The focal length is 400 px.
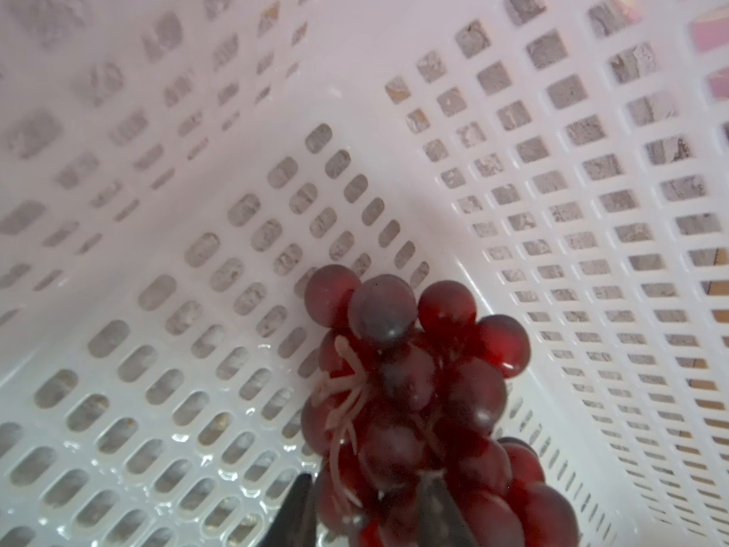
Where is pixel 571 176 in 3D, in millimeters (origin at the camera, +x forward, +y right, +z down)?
(108, 56, -25)

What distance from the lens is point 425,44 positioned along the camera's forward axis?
104 millimetres

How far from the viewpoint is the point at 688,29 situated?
0.074 m

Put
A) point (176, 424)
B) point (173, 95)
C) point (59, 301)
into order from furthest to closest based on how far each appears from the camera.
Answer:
1. point (176, 424)
2. point (59, 301)
3. point (173, 95)

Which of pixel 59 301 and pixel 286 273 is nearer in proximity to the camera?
pixel 59 301

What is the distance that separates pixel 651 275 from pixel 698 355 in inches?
1.32

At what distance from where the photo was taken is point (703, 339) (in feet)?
0.393

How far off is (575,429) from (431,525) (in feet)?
0.468

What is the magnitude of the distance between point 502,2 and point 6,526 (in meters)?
0.166

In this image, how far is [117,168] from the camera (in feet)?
0.241

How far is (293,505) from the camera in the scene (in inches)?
3.27

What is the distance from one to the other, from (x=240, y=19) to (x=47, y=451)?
108mm

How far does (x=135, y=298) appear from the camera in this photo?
0.357ft

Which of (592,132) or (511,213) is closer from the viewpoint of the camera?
(592,132)

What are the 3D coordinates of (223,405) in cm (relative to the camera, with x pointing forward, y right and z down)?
(12.2, -4.2, 3.7)

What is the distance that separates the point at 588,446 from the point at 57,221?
8.72 inches

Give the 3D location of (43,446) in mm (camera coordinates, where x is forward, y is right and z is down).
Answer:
(104, -81, 41)

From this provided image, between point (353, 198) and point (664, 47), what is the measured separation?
3.42 inches

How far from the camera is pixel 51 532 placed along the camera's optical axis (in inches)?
4.19

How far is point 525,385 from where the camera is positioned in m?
0.177

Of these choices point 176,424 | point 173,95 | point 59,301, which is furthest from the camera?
point 176,424

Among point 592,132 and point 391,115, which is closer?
point 592,132

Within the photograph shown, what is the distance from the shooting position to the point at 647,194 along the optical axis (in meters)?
0.100
